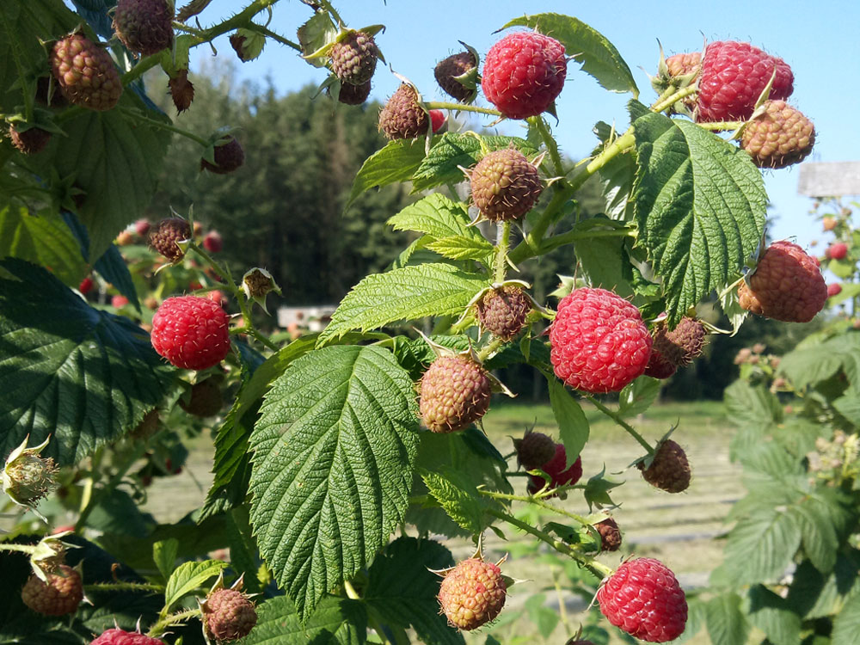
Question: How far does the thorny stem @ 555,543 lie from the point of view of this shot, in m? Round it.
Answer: Approx. 0.25 metres

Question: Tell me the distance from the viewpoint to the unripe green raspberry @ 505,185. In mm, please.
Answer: Approx. 224 millimetres

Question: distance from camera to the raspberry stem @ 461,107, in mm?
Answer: Approx. 249 millimetres

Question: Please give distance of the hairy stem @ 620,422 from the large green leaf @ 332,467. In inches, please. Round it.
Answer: Approx. 3 inches

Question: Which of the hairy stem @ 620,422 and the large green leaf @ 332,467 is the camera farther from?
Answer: The hairy stem

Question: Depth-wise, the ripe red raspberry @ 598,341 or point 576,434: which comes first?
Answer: The ripe red raspberry @ 598,341

